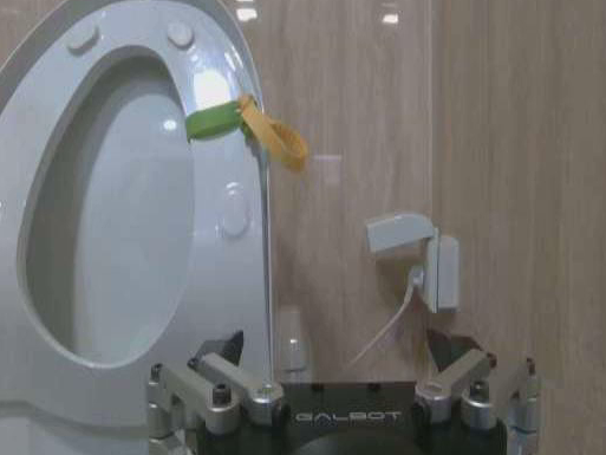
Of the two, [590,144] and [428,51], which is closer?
[590,144]

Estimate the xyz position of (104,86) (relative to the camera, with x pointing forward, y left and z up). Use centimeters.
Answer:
(51.5, 26.1, 13.9)

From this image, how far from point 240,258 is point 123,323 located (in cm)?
18.6

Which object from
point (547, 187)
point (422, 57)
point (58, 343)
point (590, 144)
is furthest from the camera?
point (422, 57)

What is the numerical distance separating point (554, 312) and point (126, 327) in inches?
20.07

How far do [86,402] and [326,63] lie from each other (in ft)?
1.571

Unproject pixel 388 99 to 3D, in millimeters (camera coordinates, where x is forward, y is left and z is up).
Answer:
(619, -139, 156)

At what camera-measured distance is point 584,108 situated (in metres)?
0.366

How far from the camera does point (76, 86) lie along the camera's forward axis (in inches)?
19.50

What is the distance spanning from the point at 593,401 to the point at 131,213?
0.550 meters

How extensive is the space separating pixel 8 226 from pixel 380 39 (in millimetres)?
537

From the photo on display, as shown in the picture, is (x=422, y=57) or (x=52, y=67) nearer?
(x=52, y=67)

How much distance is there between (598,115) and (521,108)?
12.9 centimetres

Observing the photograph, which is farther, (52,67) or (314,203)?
(314,203)

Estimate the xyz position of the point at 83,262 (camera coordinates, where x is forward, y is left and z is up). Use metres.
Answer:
(0.513, 0.287, -0.035)

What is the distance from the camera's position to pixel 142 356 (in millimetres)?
439

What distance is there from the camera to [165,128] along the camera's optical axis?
1.750 feet

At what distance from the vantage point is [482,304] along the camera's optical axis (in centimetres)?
56.3

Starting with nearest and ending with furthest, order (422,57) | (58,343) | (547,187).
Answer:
(547,187)
(58,343)
(422,57)

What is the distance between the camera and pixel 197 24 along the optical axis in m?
0.479

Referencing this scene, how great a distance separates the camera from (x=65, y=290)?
0.503 metres

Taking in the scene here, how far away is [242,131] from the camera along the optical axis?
0.465 m

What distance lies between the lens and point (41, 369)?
1.487ft
